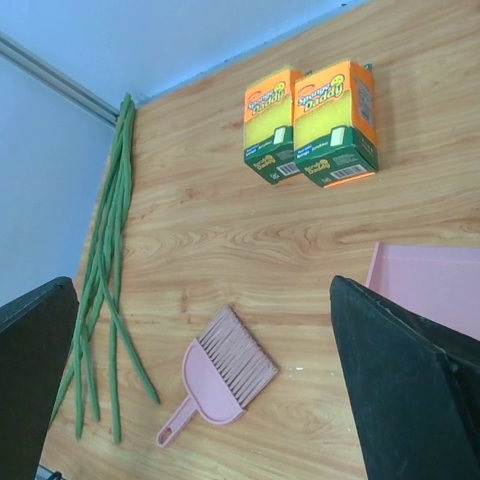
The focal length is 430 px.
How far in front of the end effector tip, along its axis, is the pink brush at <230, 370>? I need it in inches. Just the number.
5.0
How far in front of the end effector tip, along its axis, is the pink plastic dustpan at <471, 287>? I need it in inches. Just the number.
5.1
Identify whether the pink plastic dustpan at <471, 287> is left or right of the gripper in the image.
right
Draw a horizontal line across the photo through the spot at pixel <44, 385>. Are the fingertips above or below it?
above
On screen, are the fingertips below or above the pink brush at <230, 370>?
above
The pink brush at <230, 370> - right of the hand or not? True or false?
true
